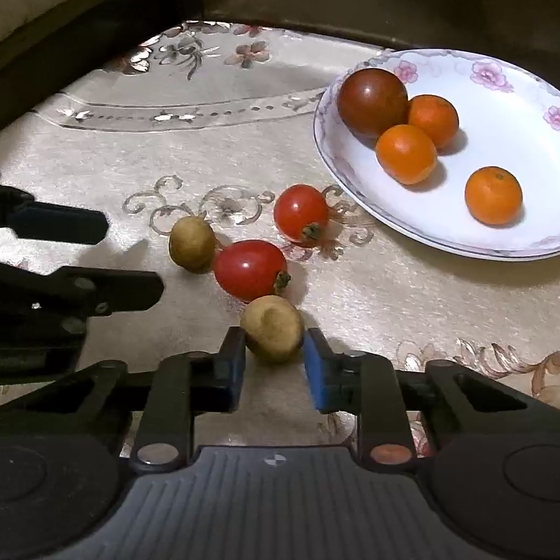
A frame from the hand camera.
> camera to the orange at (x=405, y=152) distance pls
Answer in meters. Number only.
0.196
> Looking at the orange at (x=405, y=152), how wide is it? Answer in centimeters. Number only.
3.2
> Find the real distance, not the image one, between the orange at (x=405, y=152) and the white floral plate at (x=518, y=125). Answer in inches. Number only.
4.1
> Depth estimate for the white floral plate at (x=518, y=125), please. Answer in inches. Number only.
8.8
